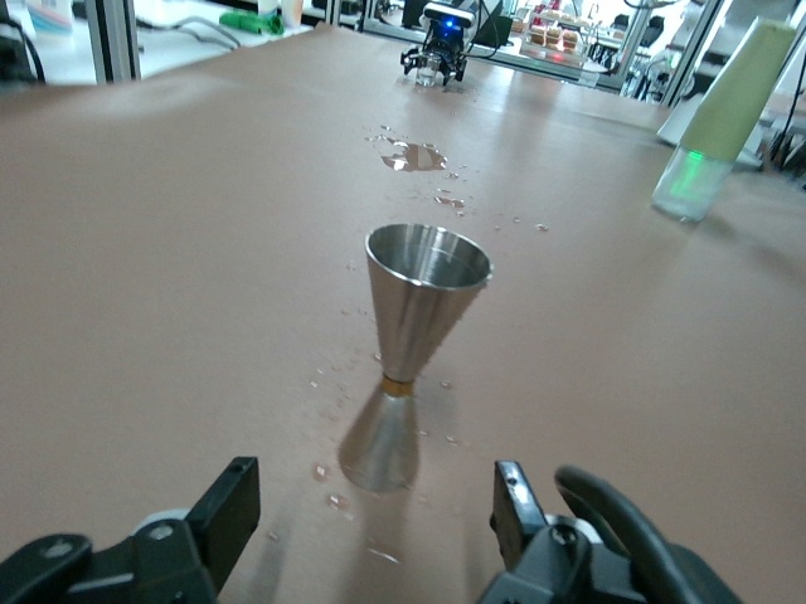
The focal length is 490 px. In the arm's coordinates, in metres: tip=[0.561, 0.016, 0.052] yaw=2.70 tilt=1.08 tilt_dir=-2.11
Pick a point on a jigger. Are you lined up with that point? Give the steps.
Jigger: pixel (412, 342)
Going straight down, the gripper lands at: (358, 574)
Offset right in the image ≈ 0.008 m
Offset up in the image ≈ 0.044 m
Image right, in the arm's axes = (cos(yaw), sin(yaw)) = (cos(2.70), sin(2.70)) = (-0.904, 0.427)
Image up, in the arm's axes = (-sin(yaw), cos(yaw)) = (-0.427, -0.904)
Move = offset right × image right + offset up × image up = 0.008 × (-0.904, 0.427) + 0.044 × (-0.427, -0.904) = (-0.026, -0.036) m
Target = tip + move = (0.561, 0.016) + (-0.026, -0.036) = (0.535, -0.020) m
Distance to move = √((-0.026)² + (-0.036)²) = 0.044 m
Lined up (within 0.02 m)? 0.044 ≥ 0.02, so no
